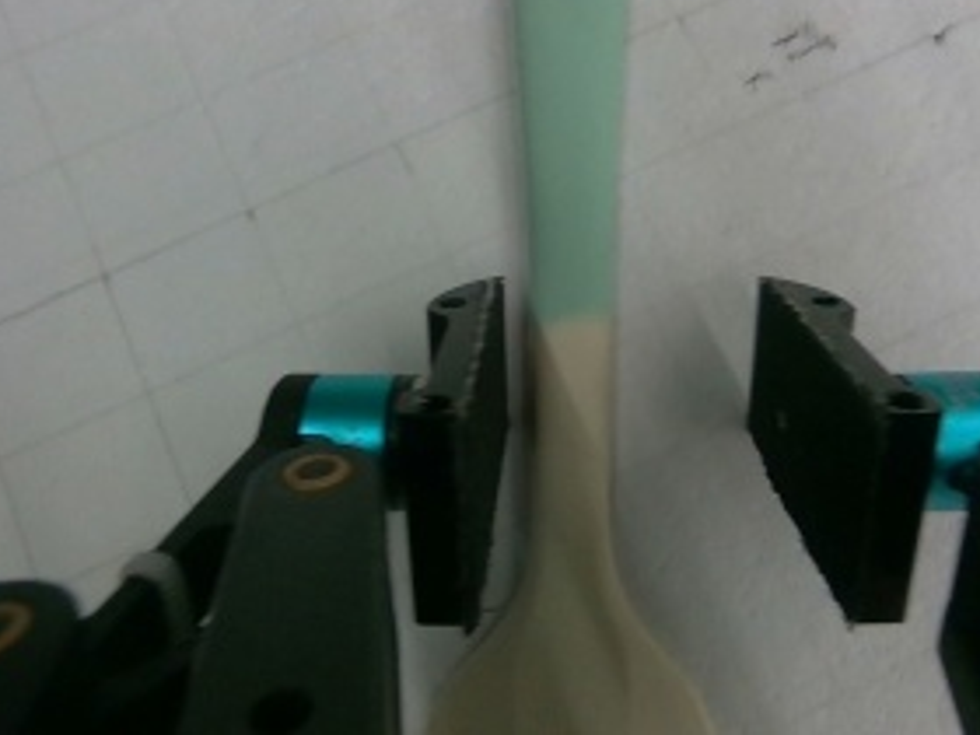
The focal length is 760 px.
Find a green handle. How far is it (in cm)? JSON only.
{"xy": [582, 201], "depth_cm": 11.3}
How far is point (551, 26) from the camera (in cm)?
11.7
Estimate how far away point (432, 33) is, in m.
0.12
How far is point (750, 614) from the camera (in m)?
0.10
